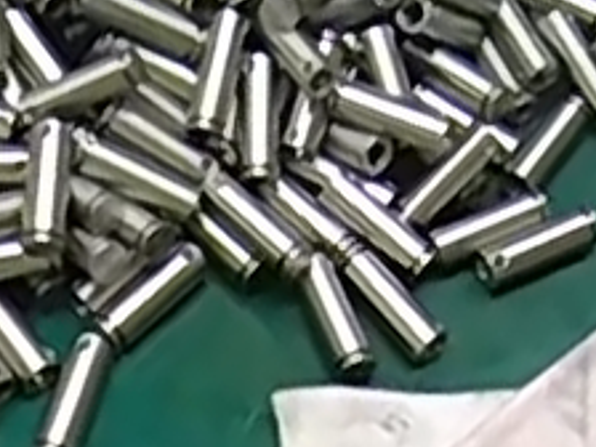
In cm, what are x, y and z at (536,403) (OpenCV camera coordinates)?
(4.2, 3.2, 27.6)

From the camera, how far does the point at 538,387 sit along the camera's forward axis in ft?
0.91

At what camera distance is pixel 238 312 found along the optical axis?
0.29 meters

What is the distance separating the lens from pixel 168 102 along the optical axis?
0.30 m

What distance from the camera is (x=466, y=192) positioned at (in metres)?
0.30

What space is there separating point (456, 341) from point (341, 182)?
38 mm

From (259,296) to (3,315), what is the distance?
0.155 feet

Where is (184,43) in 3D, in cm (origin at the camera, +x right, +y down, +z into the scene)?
(-2.2, -3.5, 29.6)

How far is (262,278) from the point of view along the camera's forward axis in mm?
289

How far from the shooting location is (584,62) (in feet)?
1.03

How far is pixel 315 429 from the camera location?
0.27 metres

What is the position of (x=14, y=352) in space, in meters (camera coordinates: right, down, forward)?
(-0.051, 0.023, 0.275)

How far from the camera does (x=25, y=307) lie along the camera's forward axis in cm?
28.4

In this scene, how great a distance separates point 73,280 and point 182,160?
0.03 metres

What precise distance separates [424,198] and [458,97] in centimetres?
2.6

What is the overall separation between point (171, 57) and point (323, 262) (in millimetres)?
50

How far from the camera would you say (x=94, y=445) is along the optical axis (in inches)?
10.83
